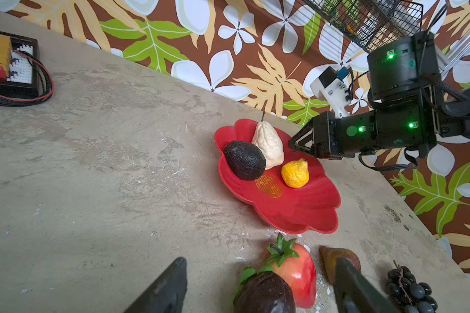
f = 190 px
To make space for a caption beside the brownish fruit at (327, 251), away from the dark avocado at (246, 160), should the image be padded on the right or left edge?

right

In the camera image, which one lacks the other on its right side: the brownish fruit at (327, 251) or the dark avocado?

the brownish fruit

